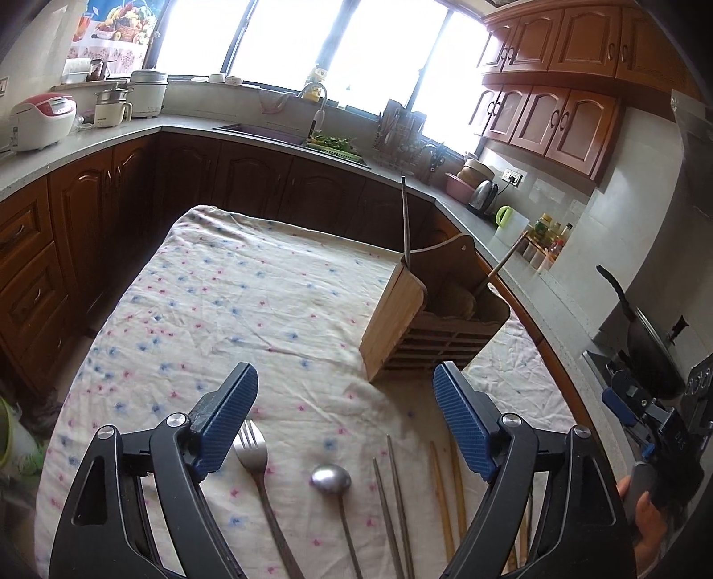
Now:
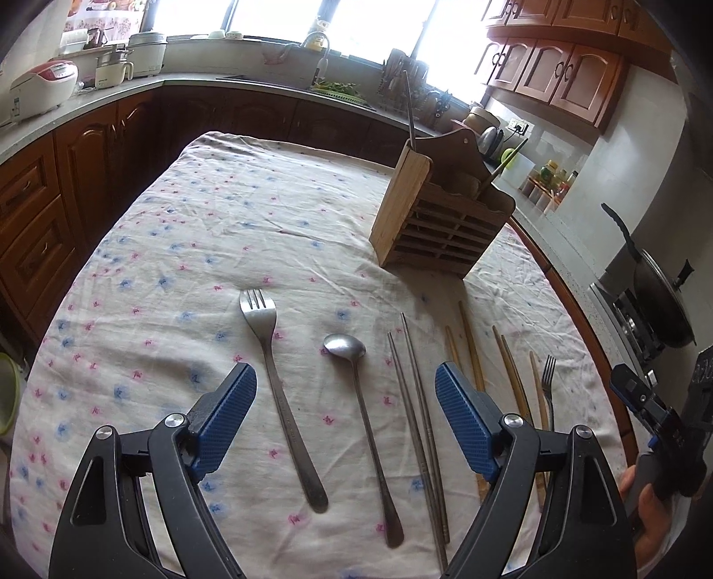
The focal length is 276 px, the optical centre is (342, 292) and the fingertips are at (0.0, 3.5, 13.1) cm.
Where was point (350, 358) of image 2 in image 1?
[336, 491]
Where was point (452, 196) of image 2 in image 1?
[445, 320]
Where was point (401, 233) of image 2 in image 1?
[391, 357]
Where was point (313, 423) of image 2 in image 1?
[303, 545]
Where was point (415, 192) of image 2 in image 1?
[406, 321]
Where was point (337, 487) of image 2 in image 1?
out of view
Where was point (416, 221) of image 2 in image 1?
[406, 345]
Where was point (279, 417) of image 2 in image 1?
[274, 541]
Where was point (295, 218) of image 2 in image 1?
[284, 329]
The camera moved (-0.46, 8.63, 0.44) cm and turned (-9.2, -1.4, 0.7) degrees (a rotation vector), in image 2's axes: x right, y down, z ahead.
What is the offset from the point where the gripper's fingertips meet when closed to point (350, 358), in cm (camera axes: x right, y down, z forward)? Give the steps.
Match in image 1: (336, 491)
Lens distortion: too large to triangulate
Depth by eye ≈ 22.0 cm
Right of the camera = (x - centre x) * depth / focal length = (350 - 342) * 22.0 / 276 = 0.6 cm
Down from the camera = (y - centre y) * depth / focal length = (358 - 292) * 22.0 / 276 = 5.3 cm
From the fingertips = (right, down, depth) - fingertips = (0.6, 5.3, 22.0) - (0.0, 3.5, 13.1) = (0.6, 1.8, 8.9) cm
Between the fingers? no
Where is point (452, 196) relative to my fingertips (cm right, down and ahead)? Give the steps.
Match in image 1: (445, 320)
Lens distortion: too large to triangulate
Depth by eye ≈ 26.3 cm
Right of the camera ≈ 11.7 cm
Down from the camera ≈ -10.1 cm
From the fingertips = (right, down, depth) - fingertips = (11.7, -10.1, 26.3) - (0.0, 3.5, 13.1) = (11.7, -13.6, 13.2) cm
Between the fingers? no
